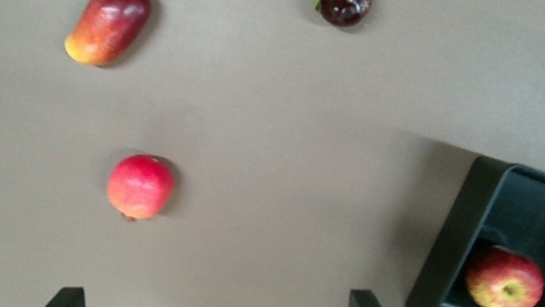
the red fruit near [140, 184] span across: 3.0 inches
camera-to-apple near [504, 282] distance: 19.1 inches
